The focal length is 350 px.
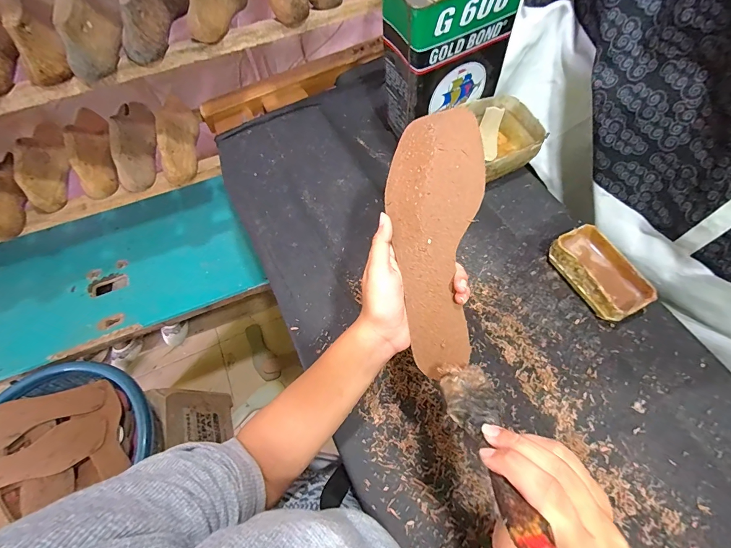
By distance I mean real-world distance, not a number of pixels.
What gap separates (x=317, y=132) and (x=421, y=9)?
0.294 m

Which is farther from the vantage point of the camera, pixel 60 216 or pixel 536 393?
pixel 60 216

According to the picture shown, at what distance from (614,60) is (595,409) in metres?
0.527

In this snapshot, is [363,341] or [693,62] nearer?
[363,341]

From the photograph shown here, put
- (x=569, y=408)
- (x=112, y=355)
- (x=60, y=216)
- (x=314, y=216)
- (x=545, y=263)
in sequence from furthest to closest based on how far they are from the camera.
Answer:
(x=112, y=355) → (x=60, y=216) → (x=314, y=216) → (x=545, y=263) → (x=569, y=408)

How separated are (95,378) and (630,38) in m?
1.209

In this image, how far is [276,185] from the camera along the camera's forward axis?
61.0 cm

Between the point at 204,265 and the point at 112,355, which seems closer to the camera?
the point at 204,265

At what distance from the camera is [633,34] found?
52.5 cm

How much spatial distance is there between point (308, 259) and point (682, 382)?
510mm

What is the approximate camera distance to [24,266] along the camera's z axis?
940 millimetres

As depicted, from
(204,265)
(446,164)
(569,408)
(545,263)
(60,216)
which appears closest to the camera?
(446,164)

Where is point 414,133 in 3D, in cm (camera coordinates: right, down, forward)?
(4.5, -12.7, 31.6)

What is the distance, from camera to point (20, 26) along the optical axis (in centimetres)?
42.4

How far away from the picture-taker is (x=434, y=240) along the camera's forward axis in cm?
30.3

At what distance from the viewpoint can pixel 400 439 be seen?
41.2cm

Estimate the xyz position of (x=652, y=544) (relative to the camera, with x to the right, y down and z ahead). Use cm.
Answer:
(30.9, 29.1, 37.4)

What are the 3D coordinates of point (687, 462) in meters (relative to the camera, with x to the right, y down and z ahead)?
(0.370, 0.217, 0.400)

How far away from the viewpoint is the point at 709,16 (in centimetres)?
43.3

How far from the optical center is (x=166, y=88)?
2.932ft

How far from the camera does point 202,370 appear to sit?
1.399m

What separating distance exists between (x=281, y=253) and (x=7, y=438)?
0.697 m

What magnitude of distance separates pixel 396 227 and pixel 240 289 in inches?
24.43
